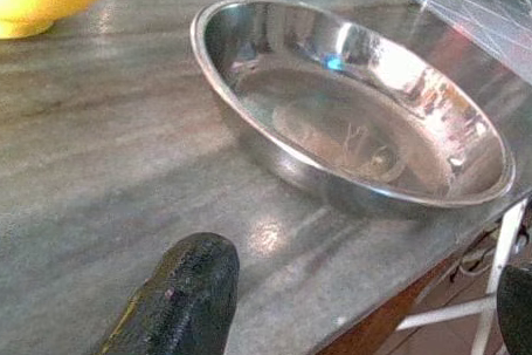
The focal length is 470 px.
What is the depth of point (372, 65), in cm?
28.0
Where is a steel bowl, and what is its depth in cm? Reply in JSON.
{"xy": [352, 117], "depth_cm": 25.1}
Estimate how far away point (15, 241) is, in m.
0.129
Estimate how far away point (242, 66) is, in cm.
23.4
